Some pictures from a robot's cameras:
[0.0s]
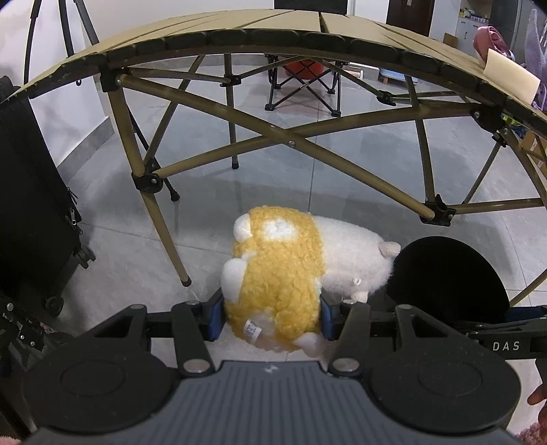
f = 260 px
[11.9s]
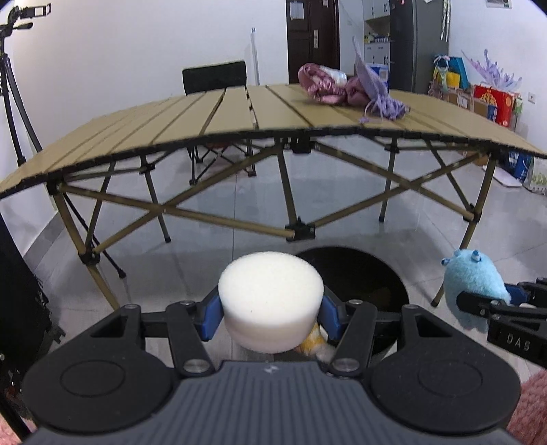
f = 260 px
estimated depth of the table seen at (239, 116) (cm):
31.4
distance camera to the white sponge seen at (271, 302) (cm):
11.0
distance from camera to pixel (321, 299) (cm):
12.1
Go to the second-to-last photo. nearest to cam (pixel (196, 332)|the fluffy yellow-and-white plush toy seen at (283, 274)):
pixel (196, 332)
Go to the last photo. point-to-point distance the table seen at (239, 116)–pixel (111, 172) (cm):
37.9
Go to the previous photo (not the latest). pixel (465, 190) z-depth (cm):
79.2
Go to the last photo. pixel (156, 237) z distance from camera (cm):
91.5
